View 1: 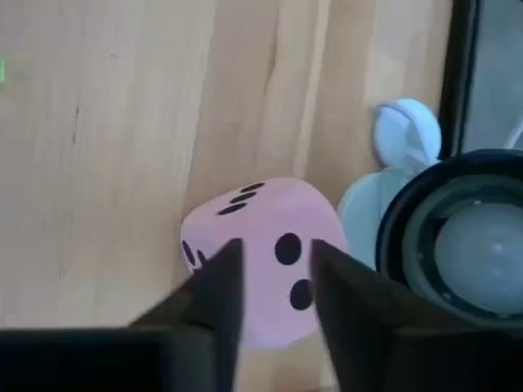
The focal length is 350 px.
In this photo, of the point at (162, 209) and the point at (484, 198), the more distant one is the point at (162, 209).
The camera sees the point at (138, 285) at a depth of 0.23 m.
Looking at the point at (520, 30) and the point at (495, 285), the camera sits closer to the point at (495, 285).
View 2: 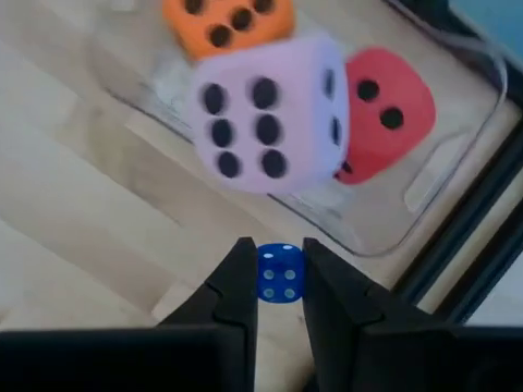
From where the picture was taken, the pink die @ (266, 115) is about 0.21 m away.
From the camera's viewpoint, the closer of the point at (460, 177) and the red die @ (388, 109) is the red die @ (388, 109).
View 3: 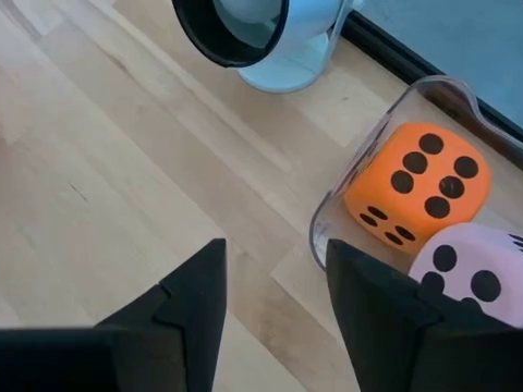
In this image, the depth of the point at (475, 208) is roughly 0.25 m.
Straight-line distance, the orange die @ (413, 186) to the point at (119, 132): 0.29 m.
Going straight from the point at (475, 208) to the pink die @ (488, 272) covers 0.07 m.
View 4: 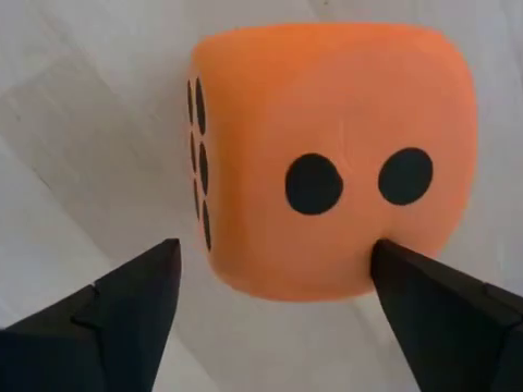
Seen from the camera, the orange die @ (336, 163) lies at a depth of 0.09 m.
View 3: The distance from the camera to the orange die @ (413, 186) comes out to 0.26 m.
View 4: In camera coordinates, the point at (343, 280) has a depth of 0.11 m.
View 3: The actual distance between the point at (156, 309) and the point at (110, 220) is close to 0.31 m.
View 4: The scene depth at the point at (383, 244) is 0.10 m.
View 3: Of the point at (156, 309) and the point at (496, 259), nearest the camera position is the point at (156, 309).
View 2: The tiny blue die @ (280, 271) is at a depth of 0.10 m.
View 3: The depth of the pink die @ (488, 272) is 0.20 m.
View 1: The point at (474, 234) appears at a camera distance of 0.19 m.
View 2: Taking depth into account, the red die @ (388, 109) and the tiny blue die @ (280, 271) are 0.22 m apart.
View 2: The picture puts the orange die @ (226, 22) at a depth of 0.25 m.
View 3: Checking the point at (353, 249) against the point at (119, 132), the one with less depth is the point at (353, 249).
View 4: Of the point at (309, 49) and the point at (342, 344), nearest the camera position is the point at (309, 49).
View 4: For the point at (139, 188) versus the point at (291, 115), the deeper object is the point at (139, 188).
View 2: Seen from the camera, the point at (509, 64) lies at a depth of 0.35 m.
